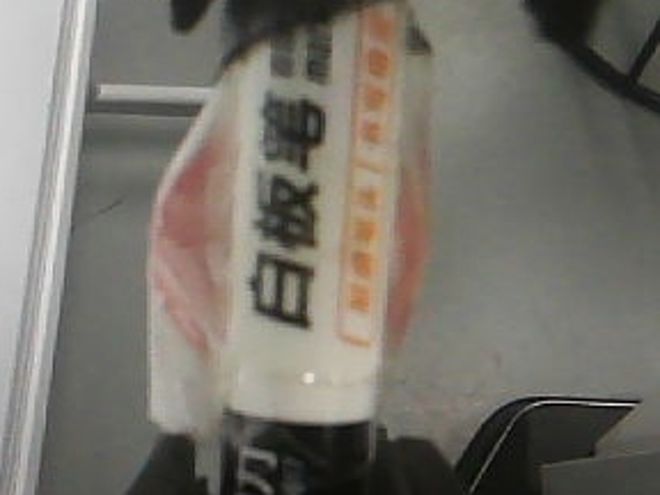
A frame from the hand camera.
Would point column 134, row 248 be farther from the viewpoint than point column 344, row 221?
(1) Yes
(2) No
1
distance from point column 161, row 379 to point column 505, row 134?
(1) 45.5 inches
(2) 22.2 inches
1
Between point column 505, row 134 and point column 177, row 202, what's closest to the camera?
(1) point column 177, row 202
(2) point column 505, row 134
1
What's the camera depth reading for point column 161, row 379?
(1) 4.7 inches
(2) 7.8 inches
1
closer one? point column 145, row 184 / point column 335, row 221
(1) point column 335, row 221
(2) point column 145, row 184
1
